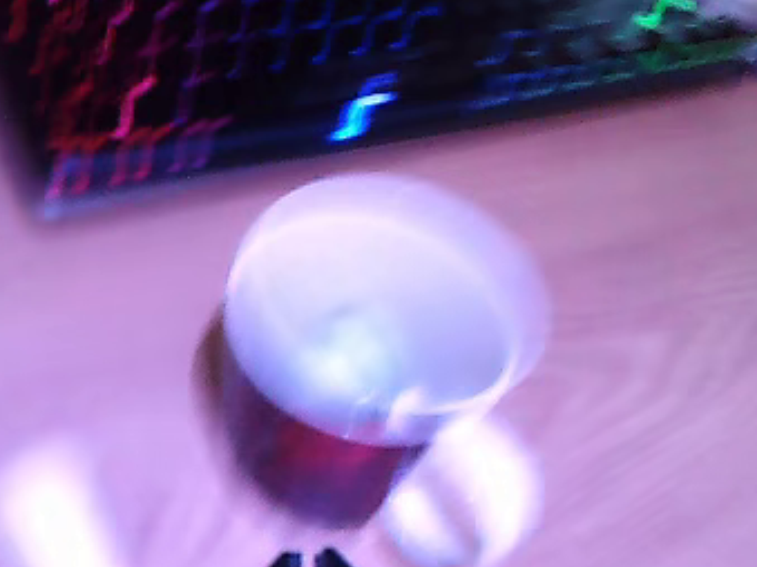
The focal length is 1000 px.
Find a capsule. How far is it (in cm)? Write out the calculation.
Location: (59, 534)
Edges: (5, 563), (112, 523)
Size in pixels = √((112 − 5)² + (563 − 523)²) = 114 px
True size ≈ 3.0 cm
Distance = focal length × true size / size in pixels = 1000 × 3.0 / 114 = 26.3 cm
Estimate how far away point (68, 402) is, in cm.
30.4
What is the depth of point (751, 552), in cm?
31.7
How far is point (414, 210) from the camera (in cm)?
29.9
